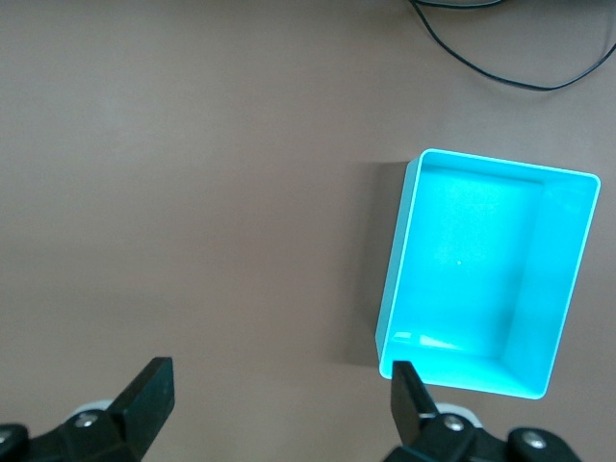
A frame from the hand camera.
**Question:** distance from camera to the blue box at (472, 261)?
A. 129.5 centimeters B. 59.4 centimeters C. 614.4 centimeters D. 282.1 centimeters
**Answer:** B.

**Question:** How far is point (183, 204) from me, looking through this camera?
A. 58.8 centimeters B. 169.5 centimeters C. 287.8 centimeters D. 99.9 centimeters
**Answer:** A.

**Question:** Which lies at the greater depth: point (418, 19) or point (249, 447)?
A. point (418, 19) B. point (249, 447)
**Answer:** B.

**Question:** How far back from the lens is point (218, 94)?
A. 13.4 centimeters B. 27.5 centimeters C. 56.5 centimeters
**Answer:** C.

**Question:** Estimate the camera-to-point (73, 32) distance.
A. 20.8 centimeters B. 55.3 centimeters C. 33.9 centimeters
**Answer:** B.

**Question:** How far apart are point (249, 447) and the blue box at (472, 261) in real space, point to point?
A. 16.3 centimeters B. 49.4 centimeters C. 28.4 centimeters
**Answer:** B.

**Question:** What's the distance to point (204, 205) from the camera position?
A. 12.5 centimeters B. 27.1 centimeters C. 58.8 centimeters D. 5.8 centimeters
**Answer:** C.

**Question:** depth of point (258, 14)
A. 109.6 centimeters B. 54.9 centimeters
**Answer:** B.

